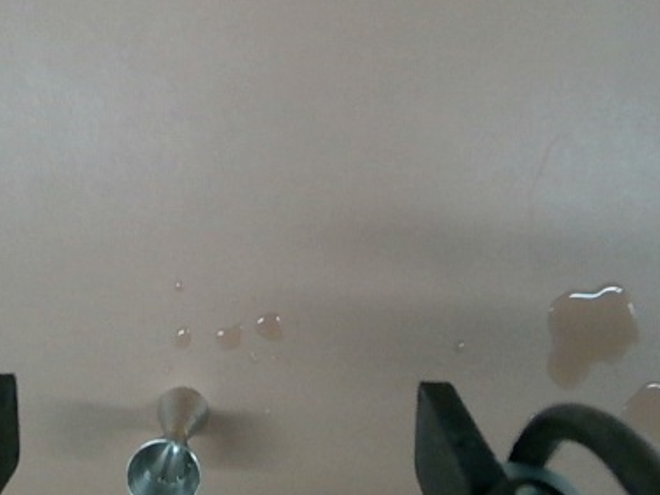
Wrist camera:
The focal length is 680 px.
Query: How much more must the gripper move forward for its fingers to be level with the metal cup at (168, 462)?
Result: 27.8 centimetres or so.
Query: left/right distance from the fingertips to the metal cup at (168, 462)
Result: Best guess: 5.1 centimetres left.
Query: Identify whether the end effector should move up or down in the wrist image to point at the metal cup at (168, 462).
Result: That's a move down.
